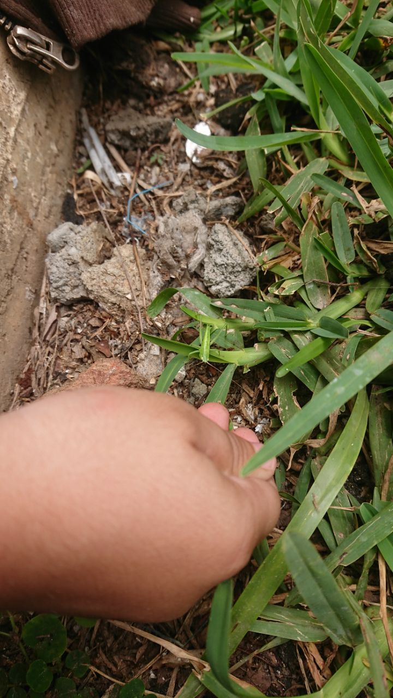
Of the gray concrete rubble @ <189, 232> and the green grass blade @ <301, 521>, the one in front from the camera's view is the green grass blade.
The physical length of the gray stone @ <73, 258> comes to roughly 4.0 centimeters.
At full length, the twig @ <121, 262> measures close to 8.0 centimeters.
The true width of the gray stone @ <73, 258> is 2.4 centimeters.
